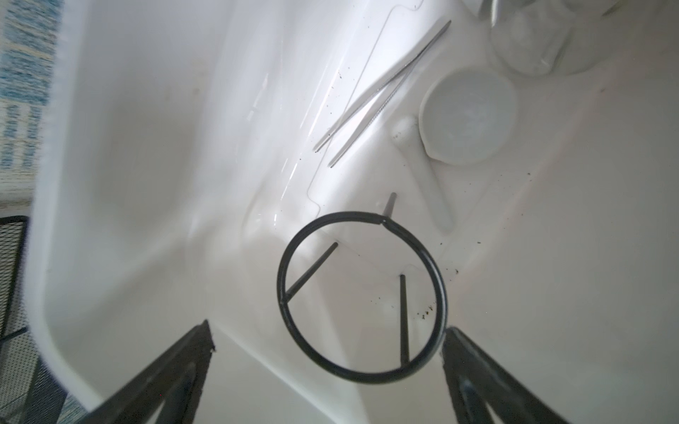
> If the photo were flipped vertically, which side would the small white dish at (469, 117) be on, right or left?
right
> Suppose the image is mirrored so that its left and right trade places. Is the small white dish at (469, 117) then on the right or left side?
left
